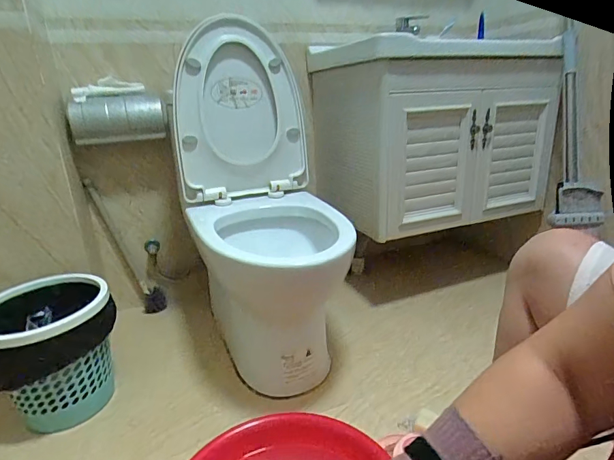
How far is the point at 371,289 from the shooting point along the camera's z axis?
4.444 feet

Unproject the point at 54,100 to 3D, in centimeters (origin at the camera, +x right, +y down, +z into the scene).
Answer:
(-64.2, -33.0, 98.9)

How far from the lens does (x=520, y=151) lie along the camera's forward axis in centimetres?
119.3

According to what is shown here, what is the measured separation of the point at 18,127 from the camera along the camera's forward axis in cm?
91.4

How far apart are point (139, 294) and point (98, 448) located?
0.530m

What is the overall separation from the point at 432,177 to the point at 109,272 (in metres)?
1.033

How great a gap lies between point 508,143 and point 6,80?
4.321 ft

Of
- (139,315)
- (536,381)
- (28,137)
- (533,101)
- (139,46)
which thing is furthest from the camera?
(139,315)

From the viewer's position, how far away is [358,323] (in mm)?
1276

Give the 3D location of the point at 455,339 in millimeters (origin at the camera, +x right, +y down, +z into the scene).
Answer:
(421, 312, 1104)

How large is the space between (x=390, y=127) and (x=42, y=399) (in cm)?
100.8

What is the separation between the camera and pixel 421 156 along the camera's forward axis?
1076mm

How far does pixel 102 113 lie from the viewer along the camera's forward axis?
40.28 inches

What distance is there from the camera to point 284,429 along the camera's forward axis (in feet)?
2.250

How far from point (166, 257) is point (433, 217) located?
0.865 m

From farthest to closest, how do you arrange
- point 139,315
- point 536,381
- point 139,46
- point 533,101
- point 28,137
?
point 139,315 > point 533,101 > point 139,46 > point 28,137 > point 536,381

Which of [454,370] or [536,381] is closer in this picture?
[536,381]

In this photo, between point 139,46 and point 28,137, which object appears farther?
point 139,46

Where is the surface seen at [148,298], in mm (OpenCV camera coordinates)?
(-525, 228, 1295)

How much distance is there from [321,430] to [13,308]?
75.2cm

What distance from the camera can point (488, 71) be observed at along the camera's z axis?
1087mm

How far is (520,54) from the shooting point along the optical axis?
1131 mm

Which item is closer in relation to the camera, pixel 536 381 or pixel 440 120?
pixel 536 381
